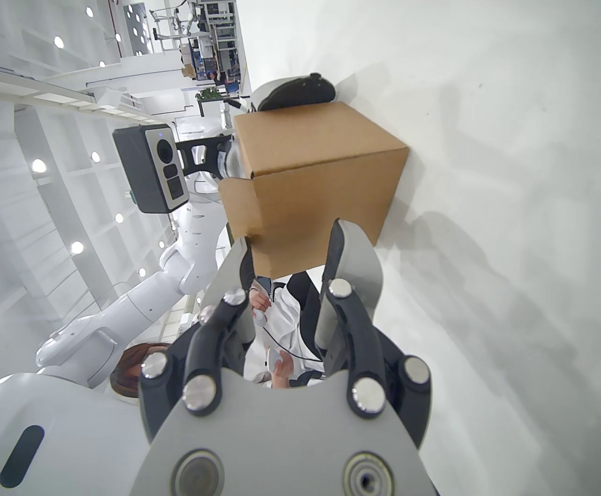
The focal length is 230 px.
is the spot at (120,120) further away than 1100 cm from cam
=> No
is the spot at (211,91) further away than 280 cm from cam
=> Yes
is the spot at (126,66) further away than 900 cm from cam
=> No
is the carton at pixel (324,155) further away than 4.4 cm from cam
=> Yes
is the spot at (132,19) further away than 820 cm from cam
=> No
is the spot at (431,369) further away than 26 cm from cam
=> No
